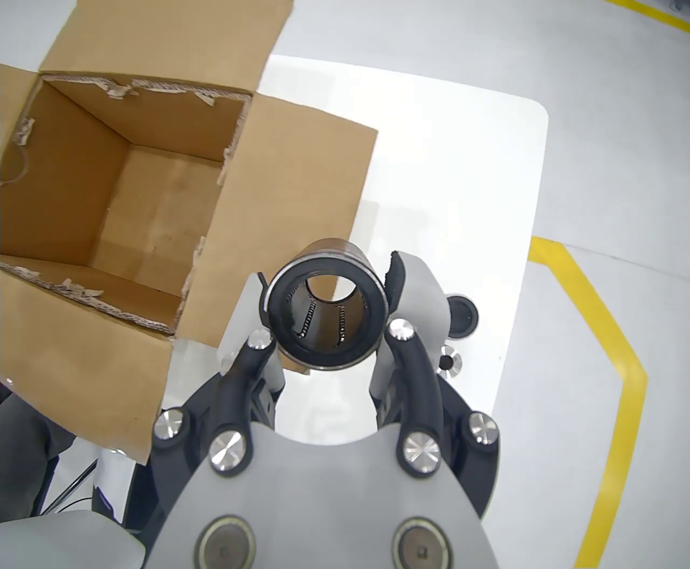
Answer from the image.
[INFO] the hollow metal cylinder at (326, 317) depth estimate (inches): 4.9
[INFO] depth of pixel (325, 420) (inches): 13.6
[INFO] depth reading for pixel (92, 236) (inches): 15.7
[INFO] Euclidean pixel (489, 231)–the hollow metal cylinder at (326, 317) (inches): 12.8
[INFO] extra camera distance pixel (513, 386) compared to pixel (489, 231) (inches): 19.0
